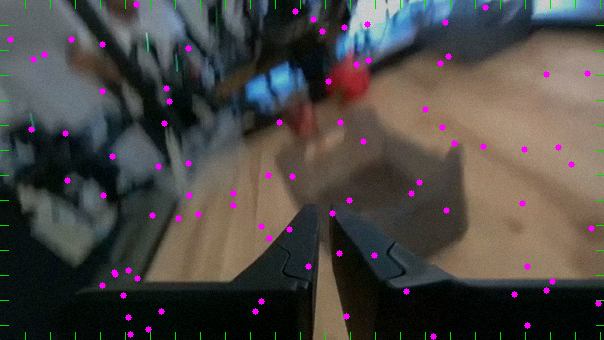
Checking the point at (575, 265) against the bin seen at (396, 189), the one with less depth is the point at (575, 265).
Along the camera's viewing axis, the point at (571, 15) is 43.2 cm out.
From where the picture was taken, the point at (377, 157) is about 38.1 cm away.
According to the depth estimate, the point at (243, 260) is 32.9 cm from the camera.
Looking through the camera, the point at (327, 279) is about 27.0 cm away.
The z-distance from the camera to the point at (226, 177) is 50.1 cm.
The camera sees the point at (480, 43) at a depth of 49.0 cm.
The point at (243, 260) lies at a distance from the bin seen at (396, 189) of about 18.0 cm.
